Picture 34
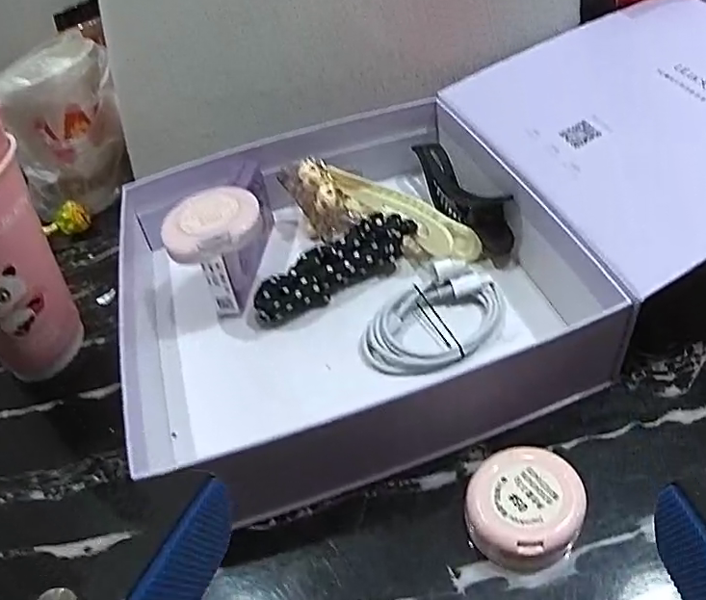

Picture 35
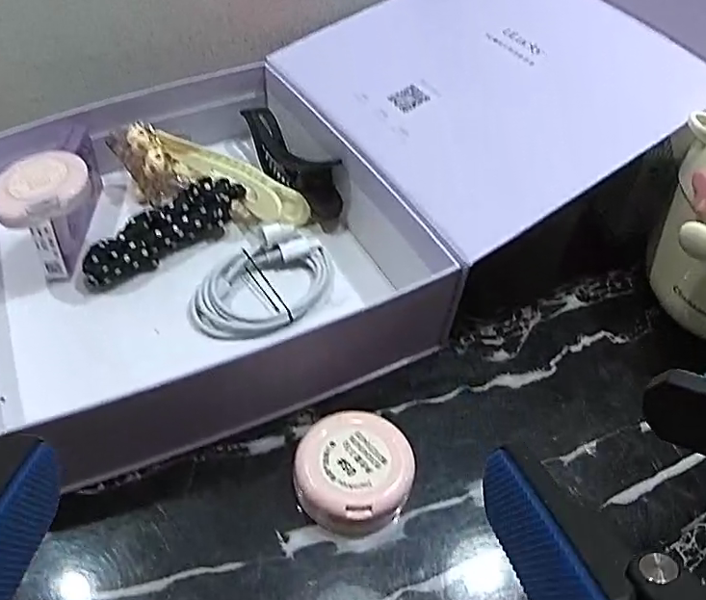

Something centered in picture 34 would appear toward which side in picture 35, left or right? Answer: left
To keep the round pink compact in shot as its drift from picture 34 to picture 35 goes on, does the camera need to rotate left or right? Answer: left
